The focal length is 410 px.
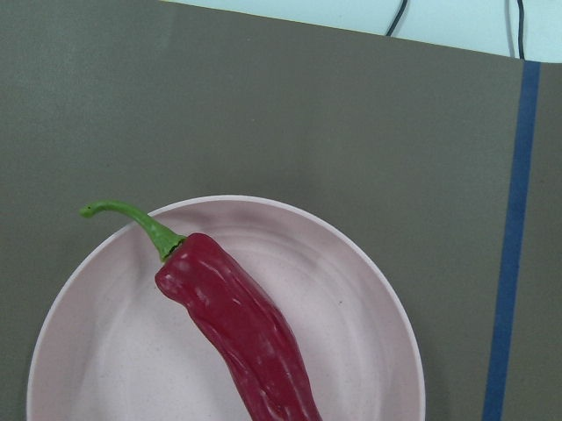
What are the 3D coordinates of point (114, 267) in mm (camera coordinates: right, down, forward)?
(-92, 31, 226)

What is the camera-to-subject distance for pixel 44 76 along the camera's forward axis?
27.0 cm

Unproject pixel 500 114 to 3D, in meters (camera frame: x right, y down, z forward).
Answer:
(0.135, -0.060, 0.251)

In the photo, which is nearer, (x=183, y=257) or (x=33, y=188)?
(x=183, y=257)

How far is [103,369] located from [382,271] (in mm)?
168

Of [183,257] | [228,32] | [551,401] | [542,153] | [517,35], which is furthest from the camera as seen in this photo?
[517,35]

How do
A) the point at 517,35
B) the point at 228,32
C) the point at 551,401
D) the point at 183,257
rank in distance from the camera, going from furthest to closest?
the point at 517,35
the point at 228,32
the point at 551,401
the point at 183,257

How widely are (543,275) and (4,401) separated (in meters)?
0.322

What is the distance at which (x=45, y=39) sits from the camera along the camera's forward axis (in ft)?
0.902

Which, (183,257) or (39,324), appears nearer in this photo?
(183,257)

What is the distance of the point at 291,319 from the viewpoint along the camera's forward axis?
0.231m

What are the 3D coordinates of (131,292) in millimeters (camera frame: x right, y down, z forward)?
(-86, 46, 234)

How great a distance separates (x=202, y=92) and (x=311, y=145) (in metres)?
0.079

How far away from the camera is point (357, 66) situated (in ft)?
0.855

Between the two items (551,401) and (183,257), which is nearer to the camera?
(183,257)

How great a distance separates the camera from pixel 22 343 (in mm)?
241

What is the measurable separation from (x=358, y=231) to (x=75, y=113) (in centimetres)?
19.6

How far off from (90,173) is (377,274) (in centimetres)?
18.5

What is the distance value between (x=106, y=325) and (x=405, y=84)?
0.756 ft

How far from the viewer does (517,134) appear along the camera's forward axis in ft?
0.815

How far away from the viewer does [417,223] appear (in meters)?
0.243

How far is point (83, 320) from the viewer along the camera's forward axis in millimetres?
225

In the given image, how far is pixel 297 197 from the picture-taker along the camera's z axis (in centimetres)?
24.8
